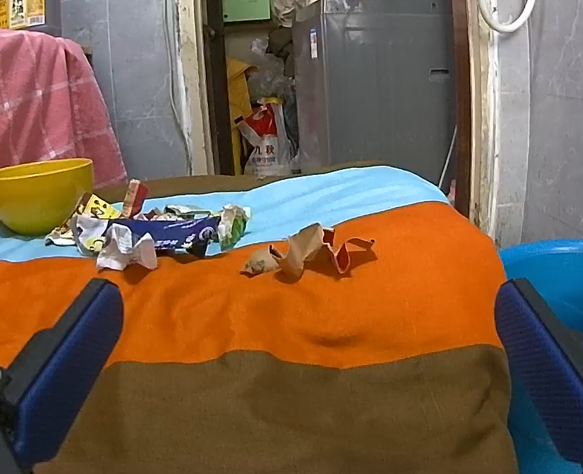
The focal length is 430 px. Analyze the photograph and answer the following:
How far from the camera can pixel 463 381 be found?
221 mm

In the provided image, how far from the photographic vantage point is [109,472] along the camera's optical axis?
157 mm

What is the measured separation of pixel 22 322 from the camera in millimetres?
255

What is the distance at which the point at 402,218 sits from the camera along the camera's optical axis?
1.111ft

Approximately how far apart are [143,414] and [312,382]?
0.086 m

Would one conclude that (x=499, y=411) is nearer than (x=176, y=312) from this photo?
Yes

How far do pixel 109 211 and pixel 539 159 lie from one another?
0.979 metres

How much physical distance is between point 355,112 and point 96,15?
2.678 ft

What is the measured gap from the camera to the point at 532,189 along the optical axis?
39.38 inches

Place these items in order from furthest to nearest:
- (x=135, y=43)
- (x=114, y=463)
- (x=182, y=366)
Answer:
(x=135, y=43) > (x=182, y=366) > (x=114, y=463)

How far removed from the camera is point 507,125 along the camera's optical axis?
0.967 meters

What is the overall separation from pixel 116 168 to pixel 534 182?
3.282 ft

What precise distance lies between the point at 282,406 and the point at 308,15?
4.557 ft

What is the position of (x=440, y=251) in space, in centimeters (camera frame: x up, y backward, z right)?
(-1.3, -29.3, 10.5)

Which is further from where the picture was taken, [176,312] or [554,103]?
[554,103]

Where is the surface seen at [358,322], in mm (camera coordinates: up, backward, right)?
(-51, -250, 39)

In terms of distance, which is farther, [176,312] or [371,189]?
[371,189]

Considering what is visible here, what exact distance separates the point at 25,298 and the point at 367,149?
119.9 centimetres

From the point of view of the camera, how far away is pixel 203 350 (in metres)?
0.227

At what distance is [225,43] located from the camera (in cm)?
182.9

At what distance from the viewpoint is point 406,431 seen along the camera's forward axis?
7.81 inches

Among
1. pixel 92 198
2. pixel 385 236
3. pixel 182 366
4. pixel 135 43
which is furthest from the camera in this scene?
pixel 135 43

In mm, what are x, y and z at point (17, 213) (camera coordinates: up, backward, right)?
(13, -385, -286)
